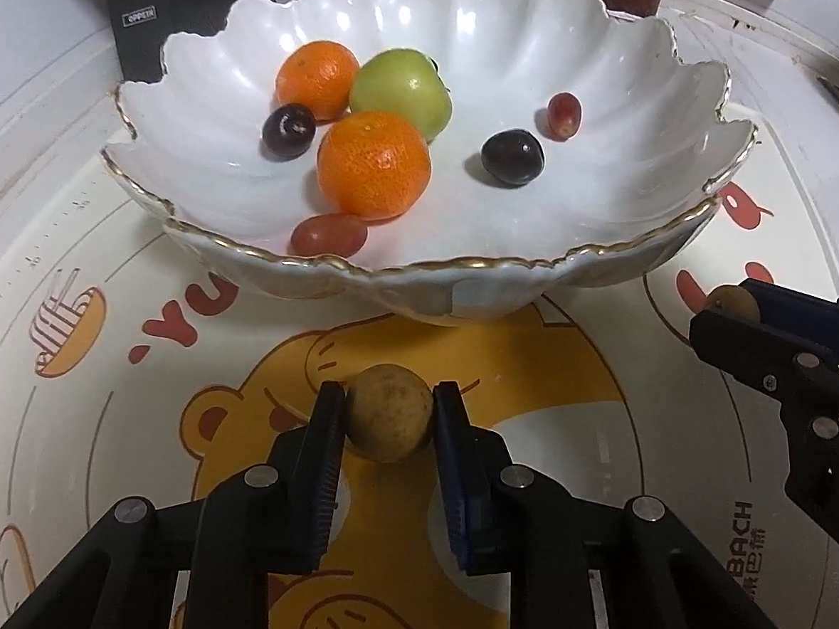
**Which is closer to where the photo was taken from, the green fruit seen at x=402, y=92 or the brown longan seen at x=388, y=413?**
The brown longan.

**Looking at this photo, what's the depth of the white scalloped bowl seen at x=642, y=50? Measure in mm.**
~194 millimetres.

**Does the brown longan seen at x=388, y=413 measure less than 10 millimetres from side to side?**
No.

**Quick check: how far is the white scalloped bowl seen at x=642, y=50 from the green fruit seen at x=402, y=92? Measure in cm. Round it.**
~15 centimetres.

